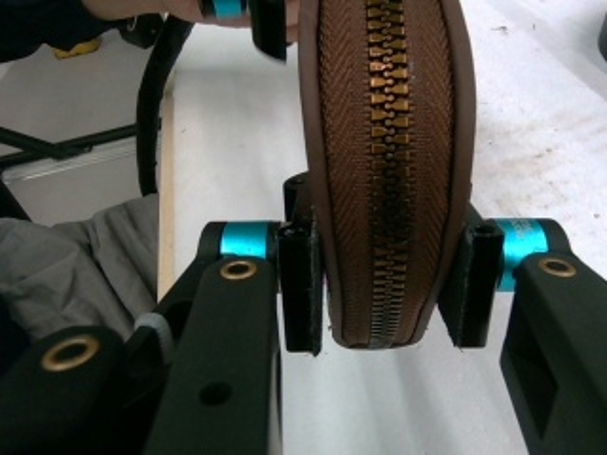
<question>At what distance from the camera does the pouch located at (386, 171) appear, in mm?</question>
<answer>About 79 millimeters</answer>
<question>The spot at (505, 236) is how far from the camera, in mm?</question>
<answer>About 84 millimeters</answer>
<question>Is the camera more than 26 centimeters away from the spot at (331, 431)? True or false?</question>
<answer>False</answer>
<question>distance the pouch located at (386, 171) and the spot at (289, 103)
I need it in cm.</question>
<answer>About 23 centimeters</answer>
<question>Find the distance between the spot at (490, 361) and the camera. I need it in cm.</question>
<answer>About 15 centimeters</answer>
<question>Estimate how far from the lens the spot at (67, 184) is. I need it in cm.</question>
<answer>About 171 centimeters</answer>
